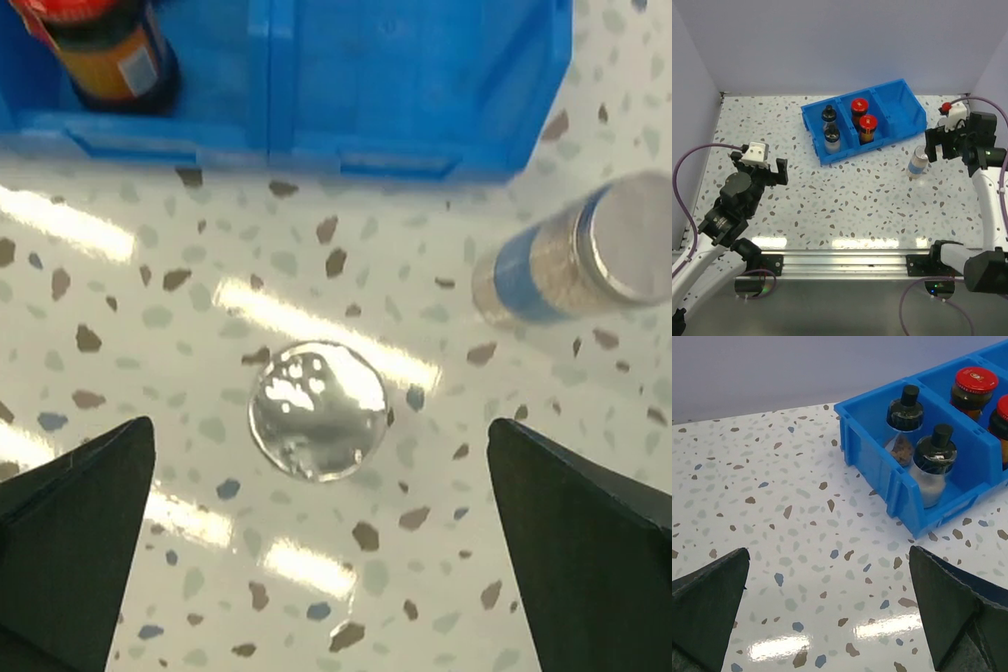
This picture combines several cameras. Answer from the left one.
**how far is the silver-capped jar at (317, 411) away from the gripper tips
Give it in inches.**
3.3 inches

